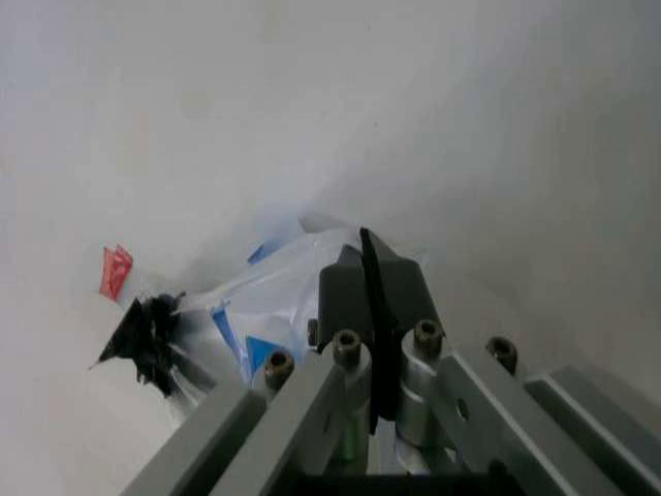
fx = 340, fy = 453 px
* **the surface at (476, 243) depth beyond the surface at (390, 327):** 209 millimeters
* **the surface at (95, 365) depth (from camera):** 431 millimeters
* **the surface at (298, 71) distance from viewpoint:** 285 millimeters
